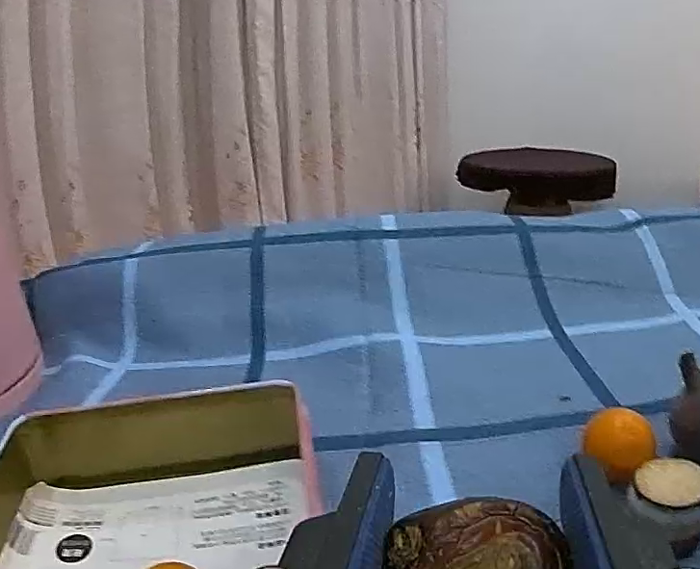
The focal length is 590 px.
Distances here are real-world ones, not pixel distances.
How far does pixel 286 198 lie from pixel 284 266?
51.08 inches

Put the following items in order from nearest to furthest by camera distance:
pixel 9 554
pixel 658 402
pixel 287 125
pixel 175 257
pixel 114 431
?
pixel 9 554
pixel 114 431
pixel 658 402
pixel 175 257
pixel 287 125

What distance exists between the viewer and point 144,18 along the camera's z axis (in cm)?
119.2

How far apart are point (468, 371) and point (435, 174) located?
2312 mm

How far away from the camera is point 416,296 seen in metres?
0.427

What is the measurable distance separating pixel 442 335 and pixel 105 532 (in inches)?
9.84

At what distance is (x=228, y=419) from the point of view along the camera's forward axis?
272mm

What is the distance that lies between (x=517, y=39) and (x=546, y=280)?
2344 millimetres

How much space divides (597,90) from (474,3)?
68.6cm

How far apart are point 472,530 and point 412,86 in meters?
2.385

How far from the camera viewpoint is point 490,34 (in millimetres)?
2459

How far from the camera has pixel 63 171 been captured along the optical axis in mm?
1083

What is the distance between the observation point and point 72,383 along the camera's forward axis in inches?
14.76

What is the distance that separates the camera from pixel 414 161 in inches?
94.78

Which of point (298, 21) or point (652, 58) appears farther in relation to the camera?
point (652, 58)

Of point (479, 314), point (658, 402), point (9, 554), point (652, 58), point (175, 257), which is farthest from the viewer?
point (652, 58)

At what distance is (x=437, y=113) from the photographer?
251.6cm

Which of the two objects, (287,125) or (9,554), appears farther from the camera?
(287,125)

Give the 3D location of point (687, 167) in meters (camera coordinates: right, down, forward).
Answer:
(1.436, -0.537, 2.239)

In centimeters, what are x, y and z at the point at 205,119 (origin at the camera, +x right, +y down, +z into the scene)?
(-37.2, -40.7, 141.7)

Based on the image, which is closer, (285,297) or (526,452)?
(526,452)

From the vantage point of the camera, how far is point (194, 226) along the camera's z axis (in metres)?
1.461

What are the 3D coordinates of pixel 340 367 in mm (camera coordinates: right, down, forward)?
(-7, 52, 372)
